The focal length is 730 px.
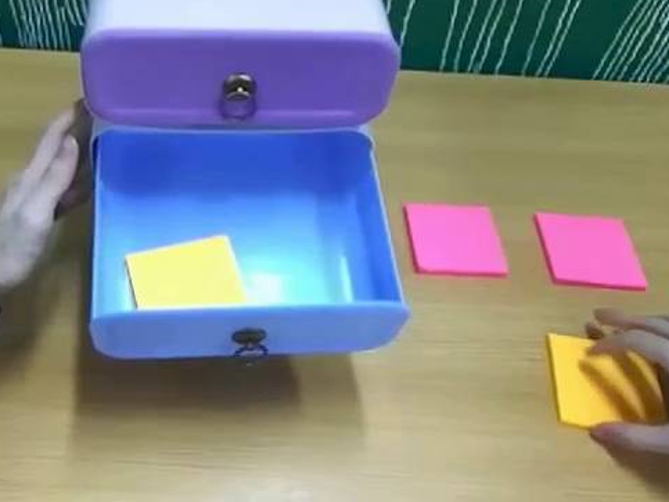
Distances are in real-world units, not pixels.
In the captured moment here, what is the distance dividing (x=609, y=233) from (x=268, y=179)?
0.318 m

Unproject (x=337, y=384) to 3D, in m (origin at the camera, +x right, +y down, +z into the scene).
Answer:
(0.001, 0.099, 0.554)

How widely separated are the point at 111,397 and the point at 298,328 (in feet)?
0.505

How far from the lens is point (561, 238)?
685 millimetres

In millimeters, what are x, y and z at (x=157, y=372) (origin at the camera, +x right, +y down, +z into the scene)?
(-131, 91, 531)

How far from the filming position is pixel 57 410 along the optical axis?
496mm

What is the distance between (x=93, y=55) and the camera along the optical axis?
1.438 feet

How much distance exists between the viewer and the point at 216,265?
50.9 cm

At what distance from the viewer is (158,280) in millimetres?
492

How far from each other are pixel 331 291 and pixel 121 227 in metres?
0.156

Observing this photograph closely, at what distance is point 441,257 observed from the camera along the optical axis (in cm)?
64.8

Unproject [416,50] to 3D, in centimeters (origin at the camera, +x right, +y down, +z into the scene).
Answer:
(8.8, -22.3, 84.6)

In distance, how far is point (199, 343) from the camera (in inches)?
17.92

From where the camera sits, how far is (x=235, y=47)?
45.2 cm

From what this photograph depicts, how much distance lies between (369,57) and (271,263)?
0.154 meters

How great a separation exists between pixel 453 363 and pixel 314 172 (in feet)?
0.589

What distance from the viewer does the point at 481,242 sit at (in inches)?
26.27
